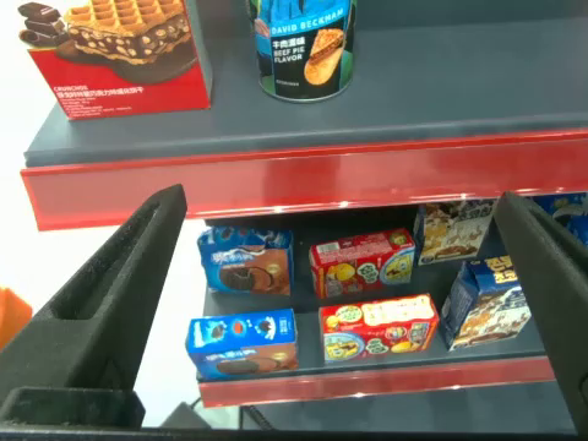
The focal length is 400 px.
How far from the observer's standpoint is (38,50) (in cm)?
22.8

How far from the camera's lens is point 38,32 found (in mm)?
222

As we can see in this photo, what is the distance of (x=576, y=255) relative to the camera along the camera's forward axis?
9.6 cm

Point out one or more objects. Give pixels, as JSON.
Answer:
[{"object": "green can", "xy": [303, 45]}]

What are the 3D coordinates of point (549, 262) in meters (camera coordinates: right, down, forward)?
(0.064, 0.011, 0.098)

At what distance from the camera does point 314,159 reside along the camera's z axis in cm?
23.2

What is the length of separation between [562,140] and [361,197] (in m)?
0.12

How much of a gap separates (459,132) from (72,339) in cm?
22.0

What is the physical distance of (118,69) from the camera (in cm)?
23.7

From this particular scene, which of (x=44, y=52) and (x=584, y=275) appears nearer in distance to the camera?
(x=584, y=275)

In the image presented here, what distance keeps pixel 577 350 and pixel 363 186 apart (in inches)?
6.53

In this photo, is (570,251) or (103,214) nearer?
(570,251)

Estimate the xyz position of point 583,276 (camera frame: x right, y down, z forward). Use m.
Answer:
(0.068, 0.013, 0.090)

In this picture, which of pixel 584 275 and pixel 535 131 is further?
pixel 535 131

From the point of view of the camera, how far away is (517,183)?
244mm

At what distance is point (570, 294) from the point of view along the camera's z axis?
0.09 metres

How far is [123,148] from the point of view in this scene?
235 mm

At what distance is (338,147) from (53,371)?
189 mm
